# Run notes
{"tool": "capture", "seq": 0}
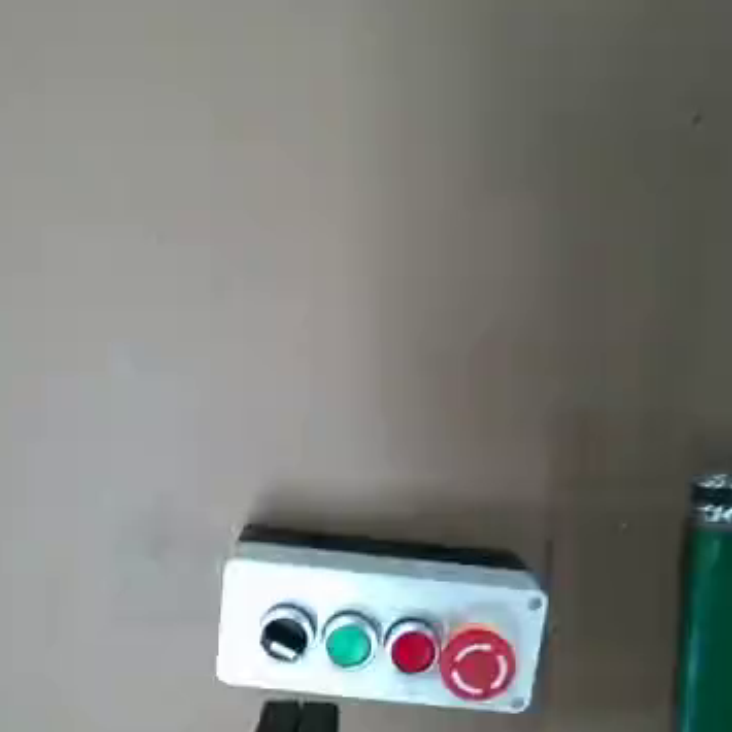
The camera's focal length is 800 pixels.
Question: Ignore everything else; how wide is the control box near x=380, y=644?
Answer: 7.8 cm.

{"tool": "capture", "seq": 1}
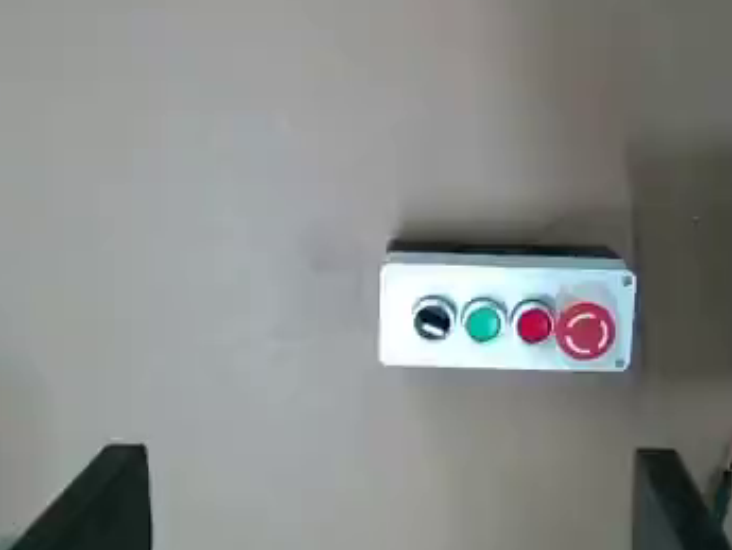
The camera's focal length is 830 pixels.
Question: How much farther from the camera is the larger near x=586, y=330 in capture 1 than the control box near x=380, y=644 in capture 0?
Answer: 11.4 cm.

